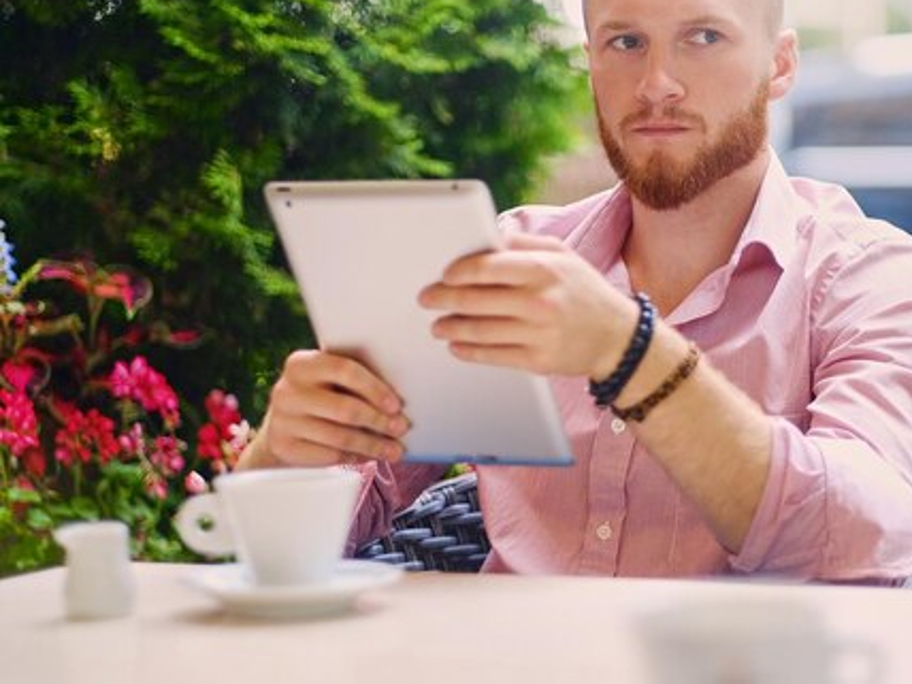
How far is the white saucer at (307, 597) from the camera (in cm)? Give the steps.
Edge pixels: (188, 583), (402, 575)
Actual size ≈ 15.6 cm
Apparent size = √((402 - 188)² + (583 - 575)²) = 214 px
Focal length ≈ 1860 px
Depth = focal length · actual size / apparent size = 1860 · 15.6 / 214 = 135.6 cm
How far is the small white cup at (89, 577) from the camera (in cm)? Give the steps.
Edge pixels: (94, 521), (94, 620)
Actual size ≈ 7.3 cm
Apparent size = 620 - 521 = 99 px
Depth = focal length · actual size / apparent size = 1860 · 7.3 / 99 = 137.2 cm
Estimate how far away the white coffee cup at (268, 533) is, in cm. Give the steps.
Edge pixels: (174, 523), (353, 519)
Actual size ≈ 13.3 cm
Apparent size = √((353 - 174)² + (523 - 519)²) = 179 px
Depth = focal length · actual size / apparent size = 1860 · 13.3 / 179 = 138.2 cm
